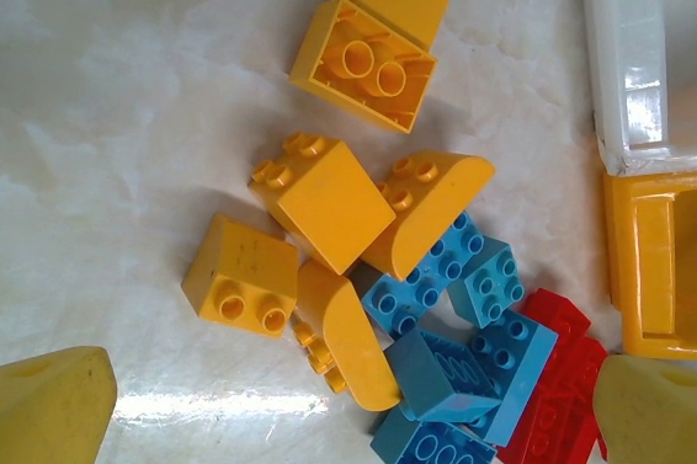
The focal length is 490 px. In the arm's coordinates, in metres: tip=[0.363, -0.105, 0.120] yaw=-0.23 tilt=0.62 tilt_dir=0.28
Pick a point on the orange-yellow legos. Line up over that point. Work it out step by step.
Orange-yellow legos: at (336, 196)
Spot straight below the gripper: (228, 267)
Offset right in the image ≈ 0.037 m
Offset up in the image ≈ 0.022 m
Image right, in the arm's axes = (cos(yaw), sin(yaw)) = (cos(-0.23), sin(-0.23)) = (0.974, -0.228)
Image up, in the arm's axes = (-sin(yaw), cos(yaw)) = (0.228, 0.974)
Move = offset right · image right + offset up · image up = 0.037 · (0.974, -0.228) + 0.022 · (0.228, 0.974) = (0.041, 0.013) m
New position = tip + move = (0.363, -0.105) + (0.041, 0.013) = (0.404, -0.092) m
Distance to move = √(0.041² + 0.013²) = 0.043 m
Lined up already (within 0.02 m)? 0.043 ≥ 0.02, so no
